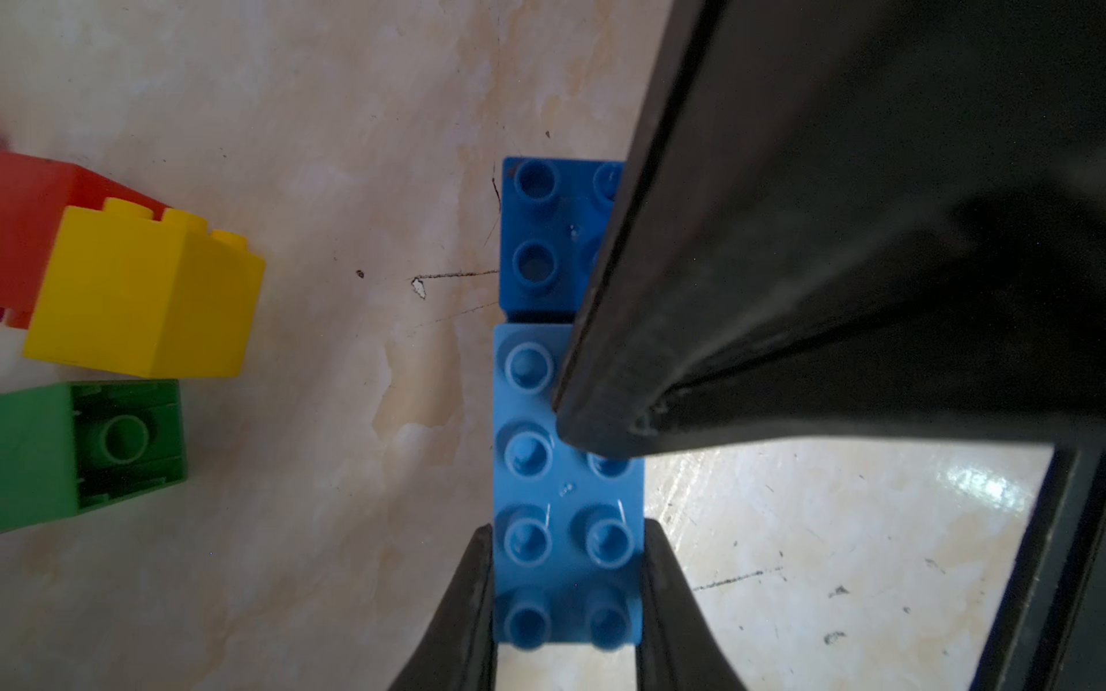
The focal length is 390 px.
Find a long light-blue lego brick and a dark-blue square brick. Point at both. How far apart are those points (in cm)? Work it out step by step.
Long light-blue lego brick: at (569, 479), depth ≈ 7.8 cm
Dark-blue square brick: at (538, 233), depth ≈ 7.9 cm
Difference in the image plane ≈ 4.7 cm
Depth difference = 7.9 - 7.8 = 0.1 cm
Total distance = √(difference in the image plane² + depth difference²) = √(4.7² + 0.1²) = 4.7 cm
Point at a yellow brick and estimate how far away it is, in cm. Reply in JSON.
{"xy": [143, 299], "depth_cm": 10.1}
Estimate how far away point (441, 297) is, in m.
0.136
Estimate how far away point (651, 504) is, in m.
0.135
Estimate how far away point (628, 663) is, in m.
0.124
